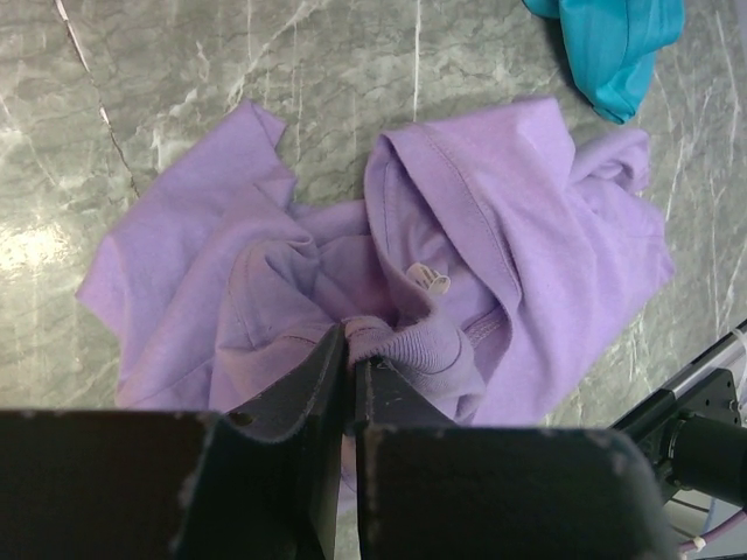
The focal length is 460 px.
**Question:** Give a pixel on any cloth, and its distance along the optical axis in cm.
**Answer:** (537, 197), 24.9 centimeters

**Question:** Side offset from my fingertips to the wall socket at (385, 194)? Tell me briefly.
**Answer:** This image doesn't seem to have a wall socket in it.

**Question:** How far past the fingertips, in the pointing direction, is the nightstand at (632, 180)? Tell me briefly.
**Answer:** I can't tell, because I don't see any nightstand.

